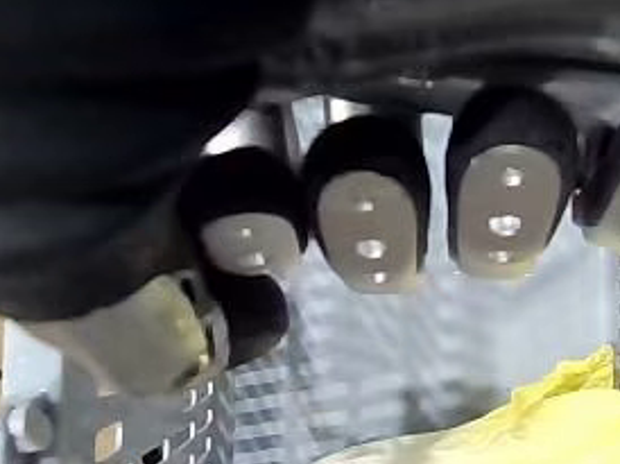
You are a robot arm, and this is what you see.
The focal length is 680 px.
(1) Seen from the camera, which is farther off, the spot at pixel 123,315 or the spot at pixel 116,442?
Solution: The spot at pixel 116,442
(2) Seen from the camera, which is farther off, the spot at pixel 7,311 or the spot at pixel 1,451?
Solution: The spot at pixel 1,451
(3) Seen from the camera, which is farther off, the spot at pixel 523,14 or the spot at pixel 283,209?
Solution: The spot at pixel 283,209
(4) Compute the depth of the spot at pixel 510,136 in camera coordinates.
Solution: 7.8 centimeters
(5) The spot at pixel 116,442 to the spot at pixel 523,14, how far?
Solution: 17.7 centimeters
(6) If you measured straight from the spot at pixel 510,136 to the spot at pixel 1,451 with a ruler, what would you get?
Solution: 12.6 centimeters
